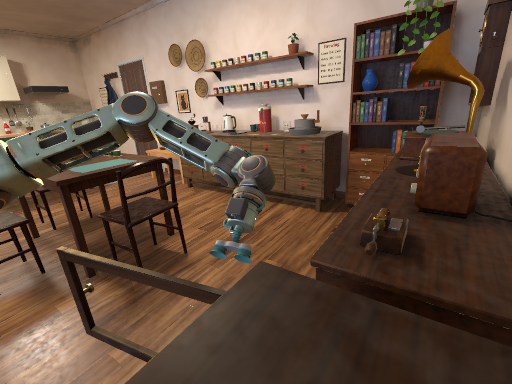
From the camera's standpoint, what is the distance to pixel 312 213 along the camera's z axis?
2711 millimetres

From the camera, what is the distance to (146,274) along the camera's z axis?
453 millimetres

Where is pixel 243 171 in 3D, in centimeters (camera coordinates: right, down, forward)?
(-2.6, -4.2, 52.6)

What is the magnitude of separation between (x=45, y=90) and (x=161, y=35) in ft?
8.885

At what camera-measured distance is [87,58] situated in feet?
17.706

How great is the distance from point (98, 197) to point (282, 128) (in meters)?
2.814

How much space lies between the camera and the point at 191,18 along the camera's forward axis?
355.8 centimetres

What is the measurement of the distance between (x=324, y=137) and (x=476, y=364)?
233.9 cm

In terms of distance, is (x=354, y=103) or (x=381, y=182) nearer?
(x=381, y=182)

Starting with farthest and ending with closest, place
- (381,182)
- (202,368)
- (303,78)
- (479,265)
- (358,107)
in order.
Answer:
1. (303,78)
2. (358,107)
3. (381,182)
4. (479,265)
5. (202,368)

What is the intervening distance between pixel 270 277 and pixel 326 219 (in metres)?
2.311

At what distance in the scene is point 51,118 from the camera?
533.1 centimetres

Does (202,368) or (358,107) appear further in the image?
(358,107)

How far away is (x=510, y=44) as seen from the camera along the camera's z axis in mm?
1465

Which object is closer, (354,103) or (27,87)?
(354,103)

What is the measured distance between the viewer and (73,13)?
4.098m

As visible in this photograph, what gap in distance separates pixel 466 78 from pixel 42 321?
2784 millimetres

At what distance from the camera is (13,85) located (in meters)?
4.566

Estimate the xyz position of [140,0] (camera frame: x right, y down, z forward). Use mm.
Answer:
(-1714, -2841, 3787)

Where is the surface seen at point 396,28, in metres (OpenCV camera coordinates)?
(1.157, -1.346, 2.102)

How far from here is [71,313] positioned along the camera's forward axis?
1.551m

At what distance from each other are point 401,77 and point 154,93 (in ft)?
12.299

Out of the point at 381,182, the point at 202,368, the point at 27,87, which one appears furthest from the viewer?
the point at 27,87
